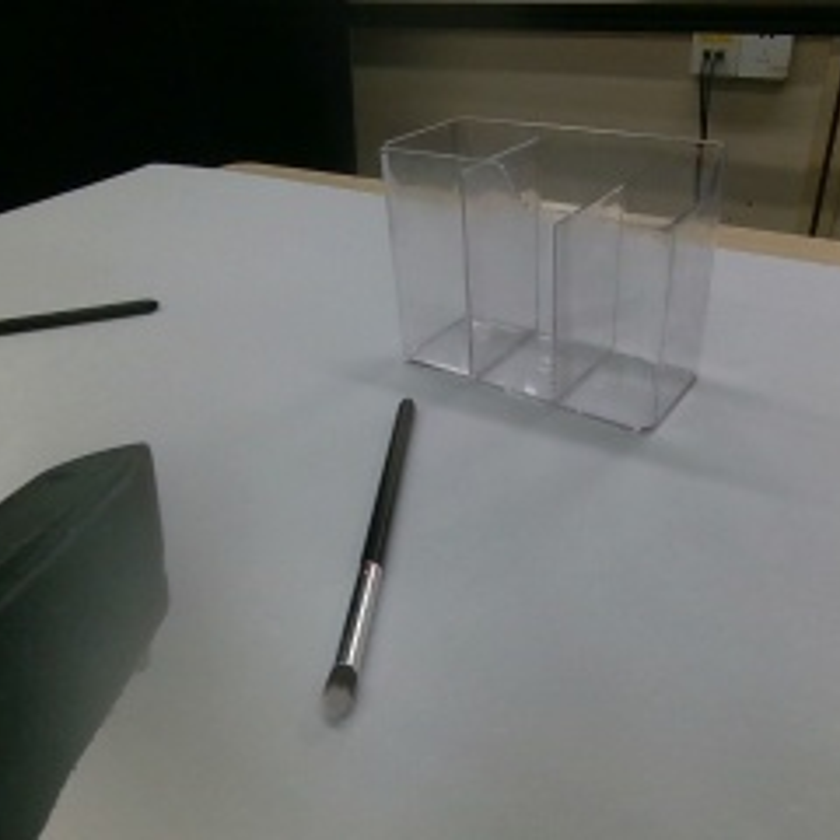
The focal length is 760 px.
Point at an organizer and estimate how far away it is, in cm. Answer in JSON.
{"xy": [551, 218], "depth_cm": 27.8}
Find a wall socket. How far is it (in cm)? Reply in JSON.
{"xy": [754, 57], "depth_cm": 134.5}
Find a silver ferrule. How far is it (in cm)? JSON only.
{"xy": [365, 586], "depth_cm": 23.4}
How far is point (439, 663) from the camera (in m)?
0.214
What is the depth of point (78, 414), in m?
0.336
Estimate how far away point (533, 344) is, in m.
0.311
